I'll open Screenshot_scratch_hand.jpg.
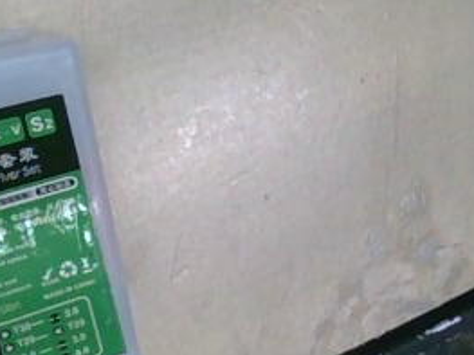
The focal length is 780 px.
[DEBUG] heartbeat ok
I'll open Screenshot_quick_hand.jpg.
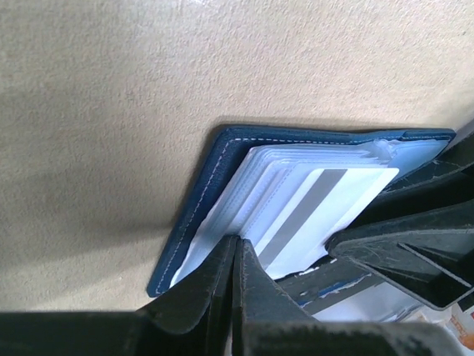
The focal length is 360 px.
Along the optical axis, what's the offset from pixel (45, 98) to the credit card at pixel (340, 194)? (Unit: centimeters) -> 7.4 cm
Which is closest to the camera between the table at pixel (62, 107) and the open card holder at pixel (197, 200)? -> The table
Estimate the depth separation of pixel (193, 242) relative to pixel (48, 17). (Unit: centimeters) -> 7.9 cm
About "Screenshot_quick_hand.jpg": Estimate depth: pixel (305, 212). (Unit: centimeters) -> 15.4 cm
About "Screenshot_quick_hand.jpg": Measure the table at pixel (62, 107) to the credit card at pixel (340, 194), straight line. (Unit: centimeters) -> 11.3 cm
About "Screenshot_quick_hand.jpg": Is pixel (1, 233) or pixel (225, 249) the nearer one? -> Pixel (1, 233)
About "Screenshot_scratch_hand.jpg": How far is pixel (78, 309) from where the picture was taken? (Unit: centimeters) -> 22.2 cm
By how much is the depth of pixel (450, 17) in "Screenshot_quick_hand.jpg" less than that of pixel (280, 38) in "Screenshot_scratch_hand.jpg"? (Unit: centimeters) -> 15.0 cm
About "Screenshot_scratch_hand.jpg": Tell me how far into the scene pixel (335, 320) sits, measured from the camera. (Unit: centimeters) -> 31.5 cm
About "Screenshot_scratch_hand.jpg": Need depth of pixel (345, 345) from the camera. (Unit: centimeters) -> 32.0 cm
